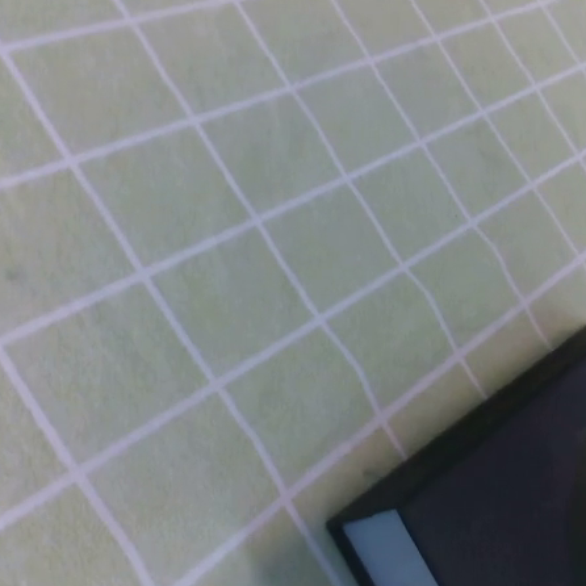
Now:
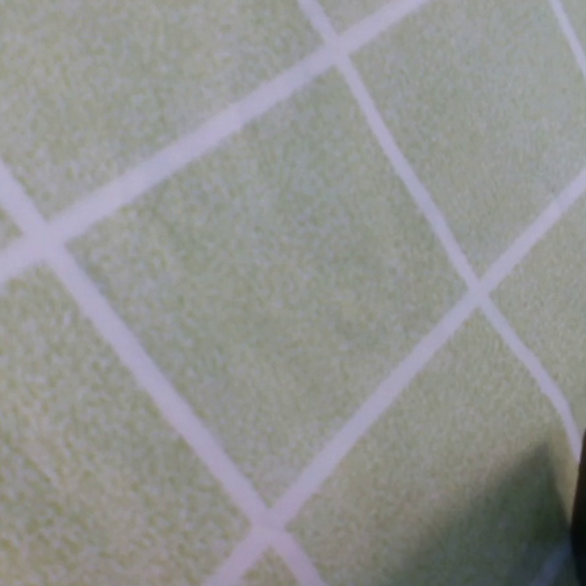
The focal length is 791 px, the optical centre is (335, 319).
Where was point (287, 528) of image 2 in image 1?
[223, 388]
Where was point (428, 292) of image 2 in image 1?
[294, 315]
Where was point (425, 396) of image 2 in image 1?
[289, 354]
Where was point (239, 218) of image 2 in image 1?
[212, 276]
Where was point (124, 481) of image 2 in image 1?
[163, 356]
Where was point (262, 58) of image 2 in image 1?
[225, 222]
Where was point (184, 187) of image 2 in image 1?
[192, 263]
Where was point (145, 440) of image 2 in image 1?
[171, 344]
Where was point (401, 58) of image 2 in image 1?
[286, 225]
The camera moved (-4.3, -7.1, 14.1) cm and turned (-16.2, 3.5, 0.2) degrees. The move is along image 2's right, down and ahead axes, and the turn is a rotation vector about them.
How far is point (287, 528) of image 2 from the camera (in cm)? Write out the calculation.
Same point in image 1: (223, 388)
Lens distortion: small
Without the rotation = (223, 388) rotated by (16.2, -3.5, -0.2) degrees = (171, 162)
Parallax in y = 162 - 528 = -366 px
Pixels from centre = 162 - 319 = -157 px
Depth = (focal length · move down - pixels from centre · move ahead) / parallax = (791 · (-7.1) - (-157) · 14.1) / (-366) = (-5616.1 - (-2213.7)) / (-366) = -3402.4 / (-366) = 9.3 cm
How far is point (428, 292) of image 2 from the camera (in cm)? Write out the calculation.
Same point in image 1: (294, 315)
Lens distortion: small
Without the rotation = (294, 315) rotated by (16.2, -3.5, -0.2) degrees = (242, 84)
Parallax in y = 84 - 292 = -208 px
Pixels from centre = 84 - 319 = -235 px
Depth = (focal length · move down - pixels from centre · move ahead) / parallax = (791 · (-7.1) - (-235) · 14.1) / (-208) = (-5616.1 - (-3313.5)) / (-208) = -2302.6 / (-208) = 11.1 cm
